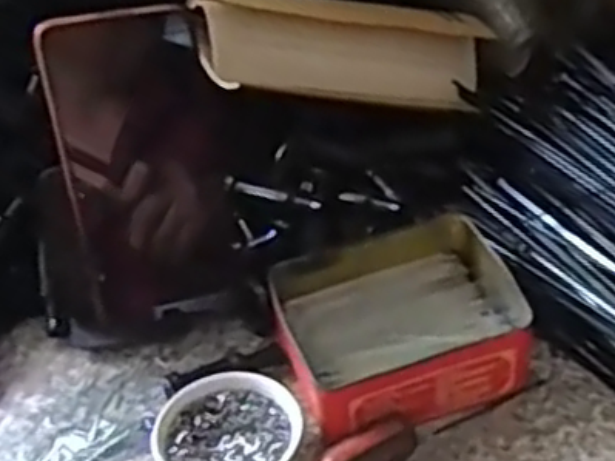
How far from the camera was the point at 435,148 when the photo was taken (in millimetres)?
651

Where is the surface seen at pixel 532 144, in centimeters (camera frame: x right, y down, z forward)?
(14.2, -5.4, 62.5)

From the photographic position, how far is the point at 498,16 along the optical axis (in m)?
0.751

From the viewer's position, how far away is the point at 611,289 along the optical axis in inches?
21.25

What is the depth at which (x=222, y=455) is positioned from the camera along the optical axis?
0.501 m

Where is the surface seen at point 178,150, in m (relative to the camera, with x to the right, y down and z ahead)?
(-0.110, -0.068, 0.889)

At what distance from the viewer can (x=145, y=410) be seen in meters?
0.555

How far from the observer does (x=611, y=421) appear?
0.506 metres

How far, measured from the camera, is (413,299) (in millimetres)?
576

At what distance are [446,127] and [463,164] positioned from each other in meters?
0.026

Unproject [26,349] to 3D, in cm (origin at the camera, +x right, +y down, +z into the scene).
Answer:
(-16.6, 7.2, 60.7)

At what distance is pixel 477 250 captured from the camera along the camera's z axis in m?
0.580

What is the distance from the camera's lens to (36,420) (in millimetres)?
556
